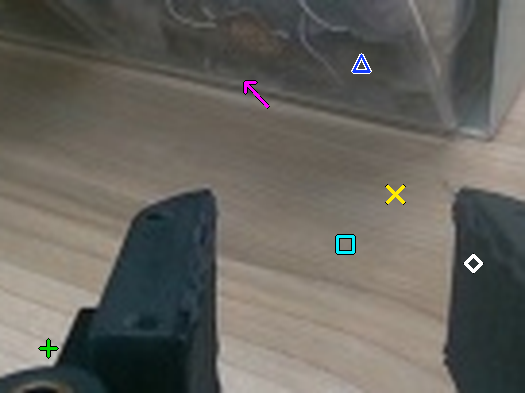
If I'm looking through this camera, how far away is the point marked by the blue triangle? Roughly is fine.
218 millimeters.
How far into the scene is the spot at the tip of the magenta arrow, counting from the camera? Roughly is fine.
267 millimeters.
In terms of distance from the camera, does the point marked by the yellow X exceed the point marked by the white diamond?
Yes.
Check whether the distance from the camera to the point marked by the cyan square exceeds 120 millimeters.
Yes.
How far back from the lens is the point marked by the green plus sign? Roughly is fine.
213 millimeters.
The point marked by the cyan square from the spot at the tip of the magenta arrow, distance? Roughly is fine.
72 millimeters.
